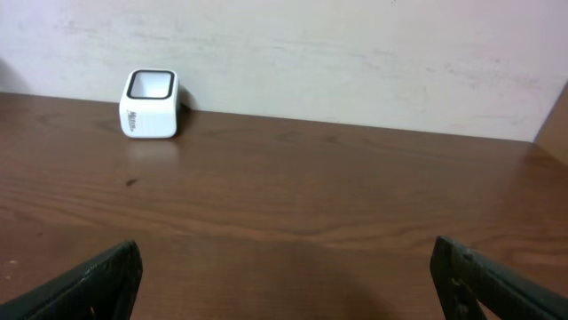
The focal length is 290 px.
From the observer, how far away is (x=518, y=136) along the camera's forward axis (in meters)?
0.629

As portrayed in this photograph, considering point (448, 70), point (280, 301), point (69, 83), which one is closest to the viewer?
point (280, 301)

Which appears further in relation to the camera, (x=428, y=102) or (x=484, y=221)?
(x=428, y=102)

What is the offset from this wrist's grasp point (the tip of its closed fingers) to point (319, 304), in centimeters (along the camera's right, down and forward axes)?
(3.6, 9.9, 16.8)

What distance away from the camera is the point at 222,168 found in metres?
0.438

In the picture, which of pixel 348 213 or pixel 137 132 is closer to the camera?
pixel 348 213

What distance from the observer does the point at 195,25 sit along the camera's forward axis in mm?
536

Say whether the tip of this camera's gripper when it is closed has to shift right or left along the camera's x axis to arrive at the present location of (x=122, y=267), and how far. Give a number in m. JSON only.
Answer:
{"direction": "left", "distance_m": 0.048}

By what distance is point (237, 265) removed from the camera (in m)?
0.291

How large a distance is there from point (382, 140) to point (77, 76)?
2.104 ft

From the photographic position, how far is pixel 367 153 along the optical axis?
52.2 centimetres

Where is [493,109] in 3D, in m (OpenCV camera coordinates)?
(0.445, -0.103, 0.600)

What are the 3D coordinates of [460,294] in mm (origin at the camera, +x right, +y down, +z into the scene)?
(49, 37, 79)

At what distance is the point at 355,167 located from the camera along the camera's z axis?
47.5 cm

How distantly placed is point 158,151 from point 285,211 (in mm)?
236

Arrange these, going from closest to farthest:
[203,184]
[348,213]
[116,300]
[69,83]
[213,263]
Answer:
[116,300]
[213,263]
[348,213]
[203,184]
[69,83]

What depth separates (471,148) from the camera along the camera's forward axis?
1.895 feet

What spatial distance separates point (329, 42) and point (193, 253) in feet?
1.445

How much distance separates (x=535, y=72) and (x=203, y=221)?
675mm

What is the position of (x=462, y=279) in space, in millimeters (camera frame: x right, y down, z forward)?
(49, 33, 77)

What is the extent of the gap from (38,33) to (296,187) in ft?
1.923

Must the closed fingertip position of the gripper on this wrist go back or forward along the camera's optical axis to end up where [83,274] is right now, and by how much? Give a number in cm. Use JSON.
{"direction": "back", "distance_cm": 2.3}

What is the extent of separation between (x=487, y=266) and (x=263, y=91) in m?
0.556

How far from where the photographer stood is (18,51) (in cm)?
57.3

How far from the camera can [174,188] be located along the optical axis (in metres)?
0.386

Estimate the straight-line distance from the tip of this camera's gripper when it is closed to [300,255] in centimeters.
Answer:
22.7

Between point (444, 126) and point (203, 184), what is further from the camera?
point (444, 126)
